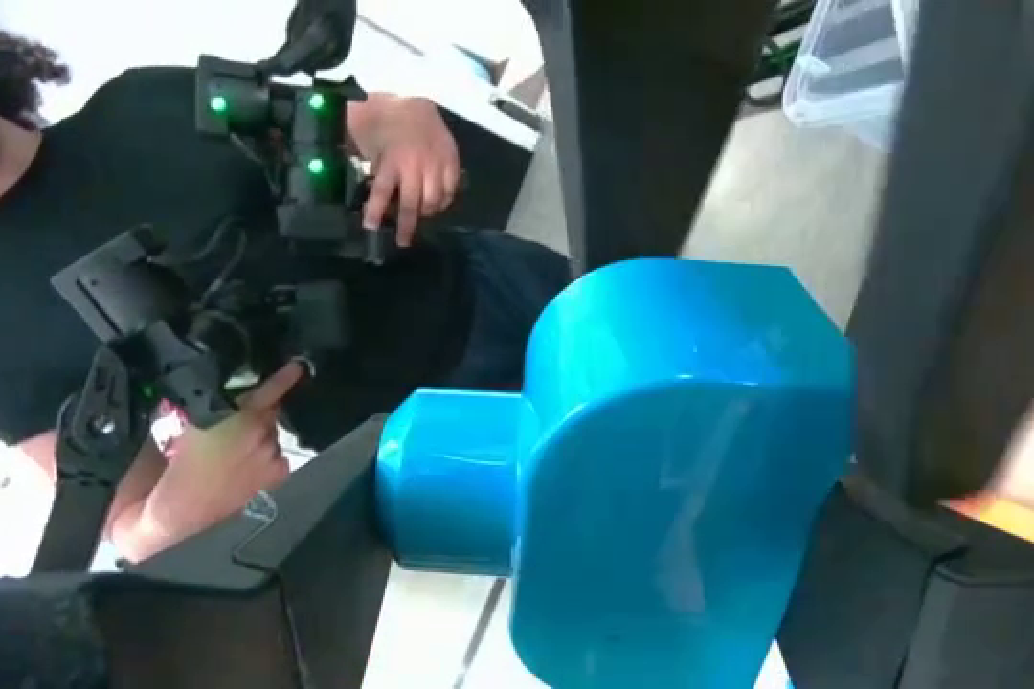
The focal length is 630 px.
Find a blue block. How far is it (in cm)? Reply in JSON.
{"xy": [621, 487], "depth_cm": 7.0}
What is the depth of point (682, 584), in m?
0.078
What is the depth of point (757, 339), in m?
0.071
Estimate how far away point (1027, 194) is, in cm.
4.4
